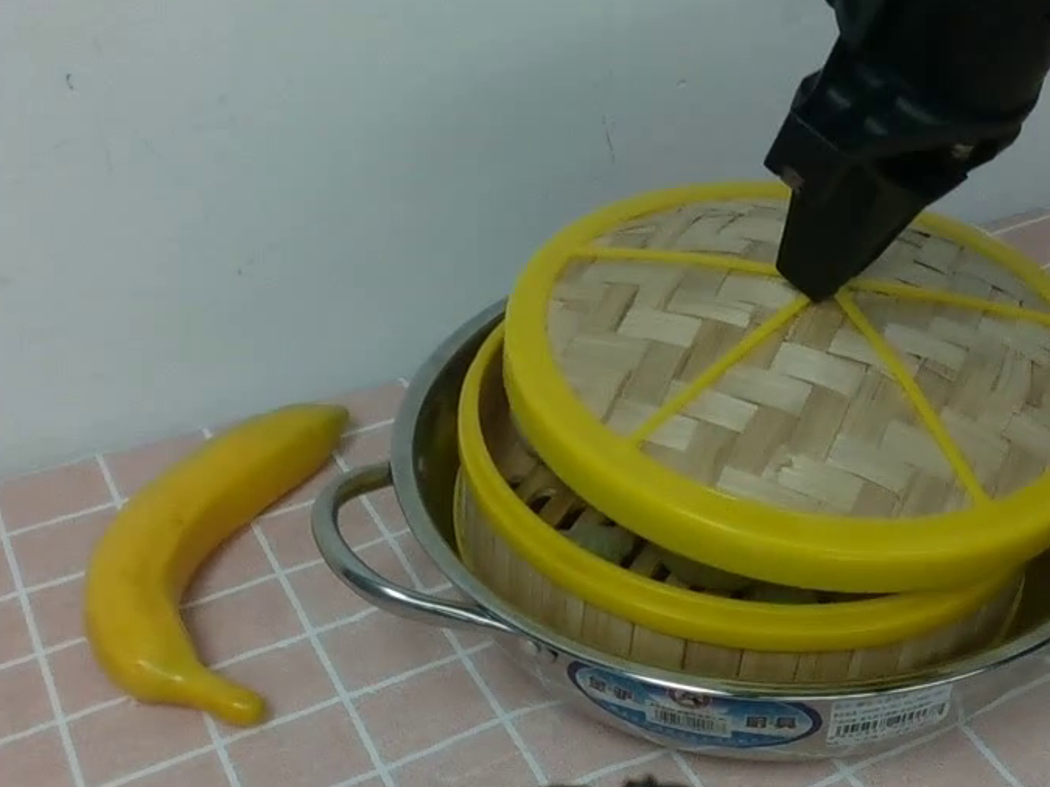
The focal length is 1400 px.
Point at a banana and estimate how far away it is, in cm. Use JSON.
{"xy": [248, 467], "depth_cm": 57.5}
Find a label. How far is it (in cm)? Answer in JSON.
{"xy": [705, 720], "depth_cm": 44.1}
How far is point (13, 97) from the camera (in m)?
0.528
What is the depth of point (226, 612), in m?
0.548
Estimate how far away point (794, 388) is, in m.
0.470
